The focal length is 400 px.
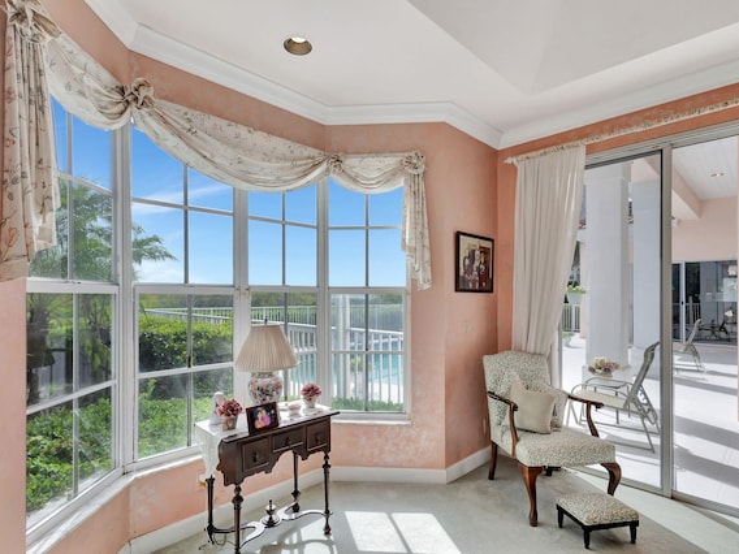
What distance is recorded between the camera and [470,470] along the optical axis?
10.7 feet

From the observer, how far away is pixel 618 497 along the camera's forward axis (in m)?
2.86

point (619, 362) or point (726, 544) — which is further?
point (619, 362)

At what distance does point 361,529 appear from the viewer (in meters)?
2.41

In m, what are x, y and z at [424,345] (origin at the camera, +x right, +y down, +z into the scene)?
(0.42, 0.53, 3.09)

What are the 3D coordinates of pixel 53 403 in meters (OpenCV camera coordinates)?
(-1.37, 0.55, 1.66)

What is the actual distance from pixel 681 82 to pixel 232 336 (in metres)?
3.38

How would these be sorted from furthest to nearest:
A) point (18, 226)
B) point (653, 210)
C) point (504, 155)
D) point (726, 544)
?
point (504, 155) > point (653, 210) > point (726, 544) > point (18, 226)

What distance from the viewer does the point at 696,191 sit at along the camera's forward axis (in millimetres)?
2851

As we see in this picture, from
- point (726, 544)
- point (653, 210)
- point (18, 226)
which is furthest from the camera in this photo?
point (653, 210)

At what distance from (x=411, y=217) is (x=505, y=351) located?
139 centimetres

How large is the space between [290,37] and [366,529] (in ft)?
9.57

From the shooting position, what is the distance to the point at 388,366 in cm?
316

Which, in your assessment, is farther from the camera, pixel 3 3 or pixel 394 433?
pixel 394 433

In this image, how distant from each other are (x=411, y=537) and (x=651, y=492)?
1.83 metres

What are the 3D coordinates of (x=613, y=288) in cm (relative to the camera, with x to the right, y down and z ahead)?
(190, 9, 317)

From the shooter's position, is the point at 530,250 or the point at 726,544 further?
the point at 530,250

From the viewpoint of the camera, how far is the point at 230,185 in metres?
2.47

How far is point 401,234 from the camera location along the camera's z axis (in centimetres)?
309

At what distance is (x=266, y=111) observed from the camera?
270 cm

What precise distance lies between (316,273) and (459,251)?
1152 mm

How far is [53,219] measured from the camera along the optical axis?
1419 mm

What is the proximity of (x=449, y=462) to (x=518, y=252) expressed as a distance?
5.92ft
